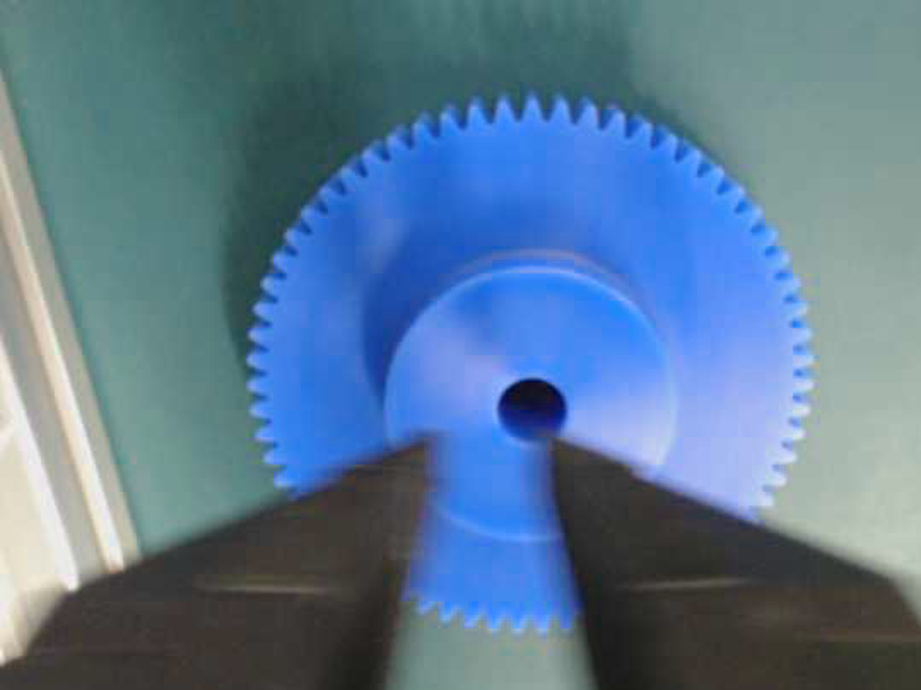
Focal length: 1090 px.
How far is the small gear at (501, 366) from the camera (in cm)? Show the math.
Real size ≈ 10.1 cm
Edges: (294, 491), (758, 212)
Size in the image = √((758 − 294)² + (491 − 212)²) = 541 px
Depth = focal length × real size ÷ size in the image = 1090 × 10.1 ÷ 541 = 20.3 cm
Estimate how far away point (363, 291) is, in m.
0.20
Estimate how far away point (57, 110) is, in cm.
19.7
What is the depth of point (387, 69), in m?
0.20
